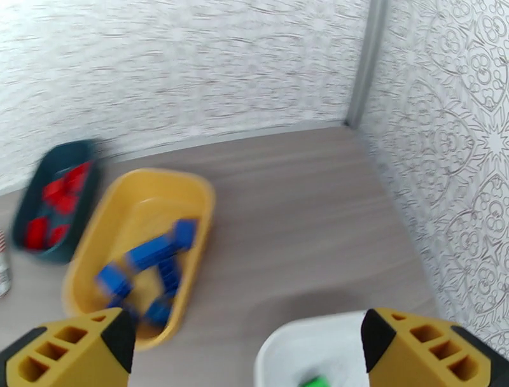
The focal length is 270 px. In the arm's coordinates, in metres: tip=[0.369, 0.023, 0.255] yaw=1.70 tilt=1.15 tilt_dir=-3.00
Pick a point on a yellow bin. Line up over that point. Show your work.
Yellow bin: at (153, 178)
Spot straight below the gripper: (262, 358)
Gap right in the picture: about -0.163 m
Gap up in the picture: about 0.250 m
Picture right, in the arm's axes = (cos(yaw), sin(yaw)) = (cos(1.70), sin(1.70)) = (-0.129, 0.992)
Picture up, in the arm's axes = (-sin(yaw), cos(yaw)) = (-0.992, -0.129)
Move = gap right * picture right + gap up * picture up = -0.163 * (-0.129, 0.992) + 0.250 * (-0.992, -0.129) = (-0.227, -0.194) m
New position = tip + move = (0.369, 0.023) + (-0.227, -0.194) = (0.142, -0.171) m
Length of the move = sqrt((-0.227)^2 + (-0.194)^2) = 0.299 m
Lined up before moving (within 0.02 m)? 0.299 >= 0.02, so no
